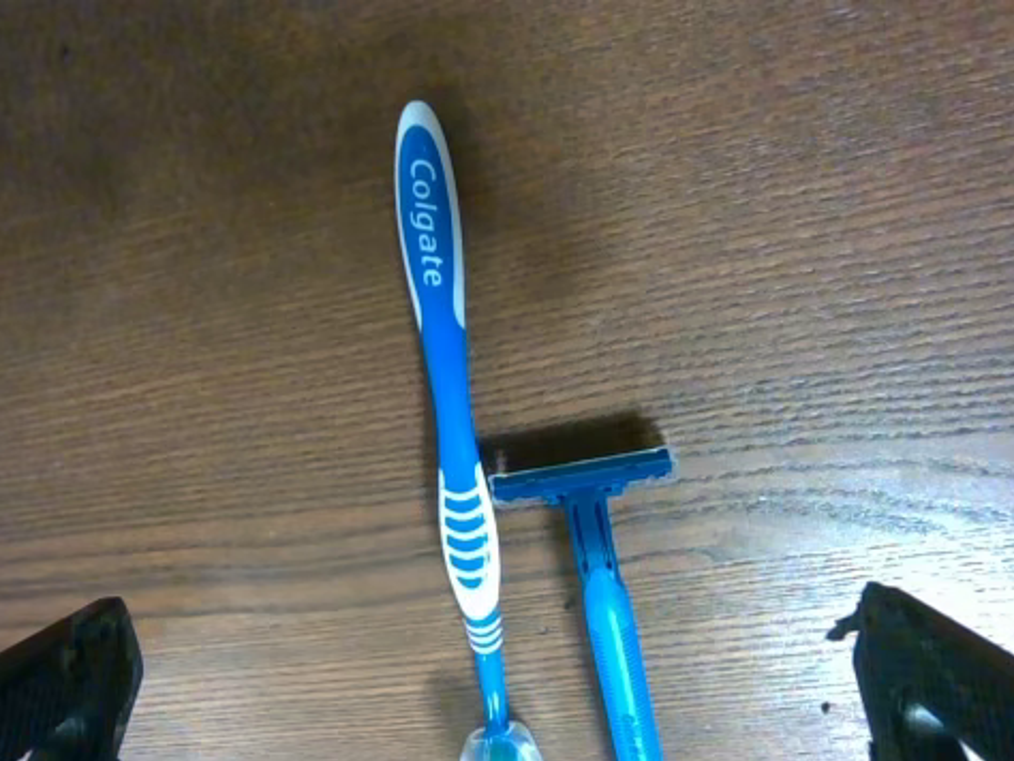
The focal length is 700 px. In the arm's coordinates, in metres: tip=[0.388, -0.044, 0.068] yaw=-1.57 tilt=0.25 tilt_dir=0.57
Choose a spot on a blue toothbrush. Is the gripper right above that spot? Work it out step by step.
Blue toothbrush: at (428, 231)
Spot straight below the gripper: (509, 474)
Gap right in the picture ≈ -0.018 m
Gap up in the picture ≈ 0.054 m
Picture right, in the arm's axes = (cos(yaw), sin(yaw)) = (cos(-1.57), sin(-1.57)) = (0.001, -1.000)
Picture up, in the arm's axes = (-sin(yaw), cos(yaw)) = (1.000, 0.001)
Move = gap right · picture right + gap up · picture up = -0.018 · (0.001, -1.000) + 0.054 · (1.000, 0.001) = (0.054, 0.018) m
New position = tip + move = (0.388, -0.044) + (0.054, 0.018) = (0.442, -0.026) m
Distance to move = √(0.054² + 0.018²) = 0.057 m
Lined up (within 0.02 m)? 0.057 ≥ 0.02, so no
